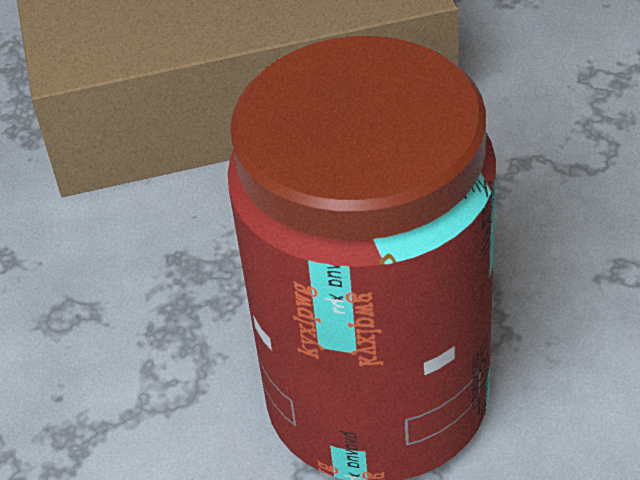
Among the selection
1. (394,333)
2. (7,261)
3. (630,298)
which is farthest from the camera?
(7,261)

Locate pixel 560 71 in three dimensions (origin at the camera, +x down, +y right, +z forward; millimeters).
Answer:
(-71, 101, 574)

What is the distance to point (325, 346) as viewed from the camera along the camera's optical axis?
1.277 feet

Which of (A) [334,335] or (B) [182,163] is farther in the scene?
(B) [182,163]

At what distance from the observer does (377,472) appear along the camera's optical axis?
43.4 centimetres

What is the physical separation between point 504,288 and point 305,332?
0.426 ft

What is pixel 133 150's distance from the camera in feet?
1.756

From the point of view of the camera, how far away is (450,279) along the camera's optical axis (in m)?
0.377

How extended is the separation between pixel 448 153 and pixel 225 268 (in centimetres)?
17.3

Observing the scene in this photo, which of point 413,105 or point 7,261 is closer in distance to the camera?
point 413,105

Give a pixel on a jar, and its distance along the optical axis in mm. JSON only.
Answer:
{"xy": [367, 252], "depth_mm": 360}

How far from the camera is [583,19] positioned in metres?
0.596

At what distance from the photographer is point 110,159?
1.758 feet

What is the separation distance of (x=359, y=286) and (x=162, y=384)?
0.135 m

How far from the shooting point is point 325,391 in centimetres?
40.6

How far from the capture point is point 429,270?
0.368 metres

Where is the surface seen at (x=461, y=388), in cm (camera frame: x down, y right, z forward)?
(4.6, 4.3, 41.9)

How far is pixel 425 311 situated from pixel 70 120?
196mm
